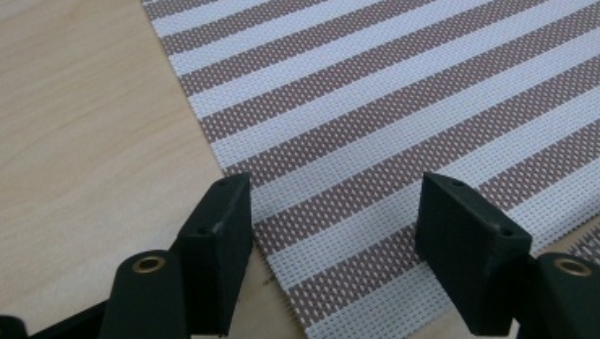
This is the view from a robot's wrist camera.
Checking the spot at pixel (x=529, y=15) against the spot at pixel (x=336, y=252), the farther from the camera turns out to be the spot at pixel (x=529, y=15).
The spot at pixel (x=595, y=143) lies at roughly 12.8 cm from the camera.
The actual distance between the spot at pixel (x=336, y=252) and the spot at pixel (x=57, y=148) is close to 10.5 cm.
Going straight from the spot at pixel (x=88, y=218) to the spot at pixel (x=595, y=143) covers 18.1 cm.
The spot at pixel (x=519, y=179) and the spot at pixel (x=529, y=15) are 8.8 cm apart.
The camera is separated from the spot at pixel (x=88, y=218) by 11.5 cm.
